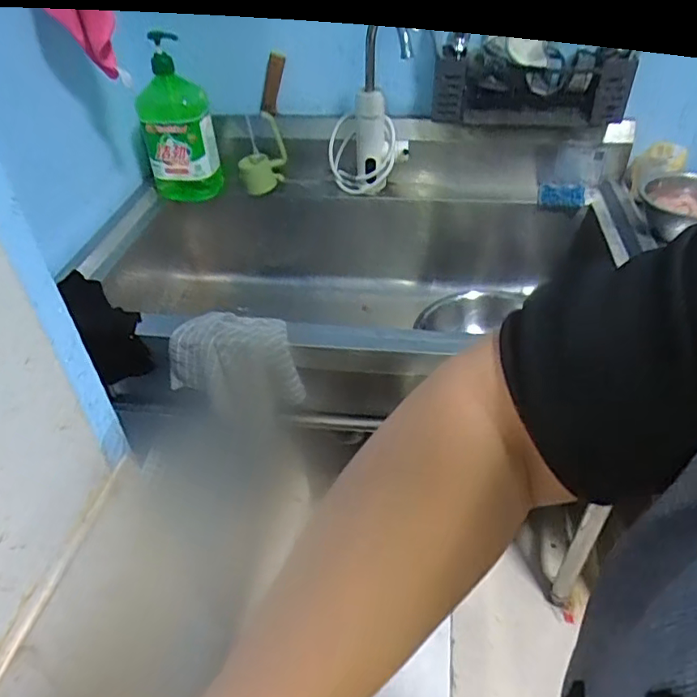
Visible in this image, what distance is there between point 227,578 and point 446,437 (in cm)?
80.5

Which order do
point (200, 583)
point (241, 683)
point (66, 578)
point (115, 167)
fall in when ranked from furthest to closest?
point (115, 167)
point (200, 583)
point (66, 578)
point (241, 683)

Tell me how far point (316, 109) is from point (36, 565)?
1.333 meters

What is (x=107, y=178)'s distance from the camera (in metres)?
1.283

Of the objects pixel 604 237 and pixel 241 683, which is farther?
pixel 604 237

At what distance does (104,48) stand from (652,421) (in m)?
1.096

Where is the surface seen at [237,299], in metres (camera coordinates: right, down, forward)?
(-0.294, -0.130, 1.504)

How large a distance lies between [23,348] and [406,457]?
1.554 feet

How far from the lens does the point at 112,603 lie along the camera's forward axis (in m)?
0.750

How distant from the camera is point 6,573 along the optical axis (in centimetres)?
56.9

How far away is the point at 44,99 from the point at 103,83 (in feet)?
0.390

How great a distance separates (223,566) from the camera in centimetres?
93.7

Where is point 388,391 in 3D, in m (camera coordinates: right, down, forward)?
(0.067, 0.071, 0.950)

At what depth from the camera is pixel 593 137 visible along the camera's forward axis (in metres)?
1.101

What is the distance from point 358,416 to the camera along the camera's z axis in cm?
103.4

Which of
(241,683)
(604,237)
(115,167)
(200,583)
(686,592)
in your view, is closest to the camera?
(686,592)

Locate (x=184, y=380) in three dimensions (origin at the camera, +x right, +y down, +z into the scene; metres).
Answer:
(-0.264, 0.052, 0.911)

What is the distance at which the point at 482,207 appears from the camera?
1.233 meters

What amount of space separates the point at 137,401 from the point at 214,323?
14.64 inches

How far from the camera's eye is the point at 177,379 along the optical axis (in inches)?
35.87

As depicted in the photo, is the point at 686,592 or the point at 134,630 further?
the point at 134,630

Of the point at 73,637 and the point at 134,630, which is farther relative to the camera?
the point at 134,630

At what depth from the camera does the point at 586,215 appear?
106.6cm
